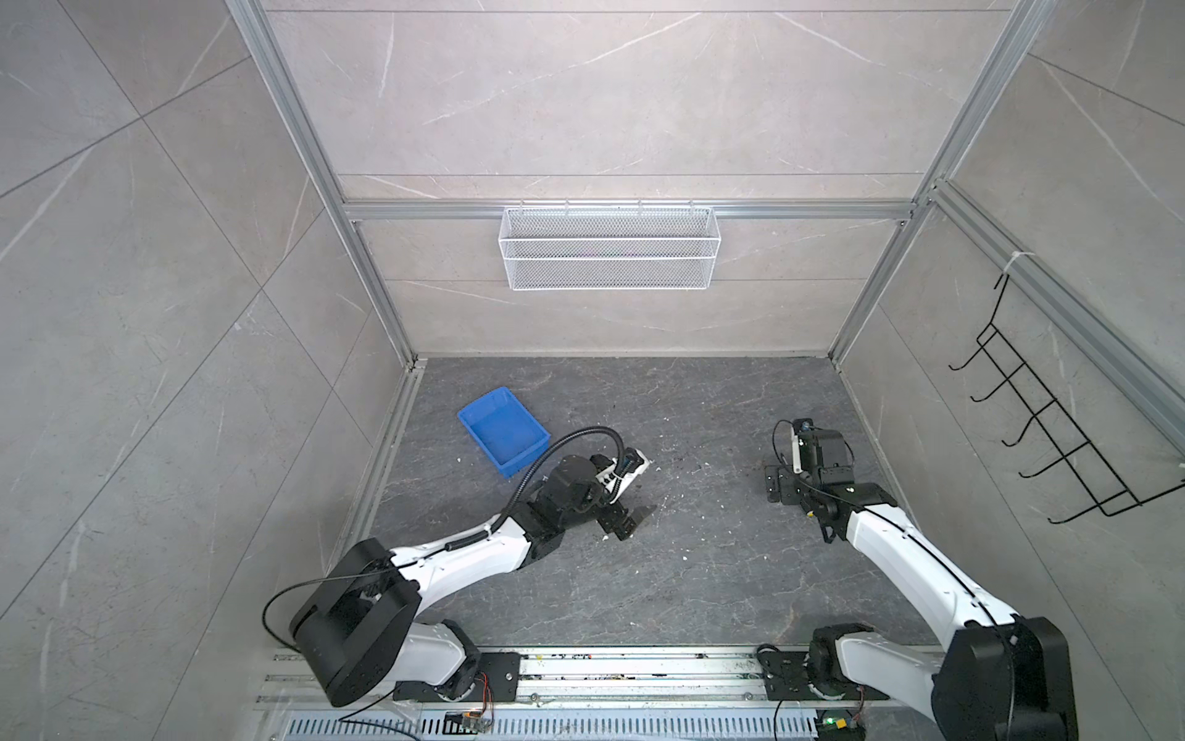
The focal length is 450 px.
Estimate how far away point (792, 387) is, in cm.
117.0
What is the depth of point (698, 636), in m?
0.794
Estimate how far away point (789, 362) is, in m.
1.230
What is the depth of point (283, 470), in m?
0.800
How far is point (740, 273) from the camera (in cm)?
106.8
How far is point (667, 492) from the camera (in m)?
0.975
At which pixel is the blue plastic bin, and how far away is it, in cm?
(514, 439), 107.6 cm
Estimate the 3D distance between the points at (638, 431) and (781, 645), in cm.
50.9
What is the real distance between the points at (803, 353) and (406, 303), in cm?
108.5
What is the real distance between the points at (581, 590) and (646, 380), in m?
0.551
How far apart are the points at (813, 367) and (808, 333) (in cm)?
9.4
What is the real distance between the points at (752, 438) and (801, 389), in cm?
22.2
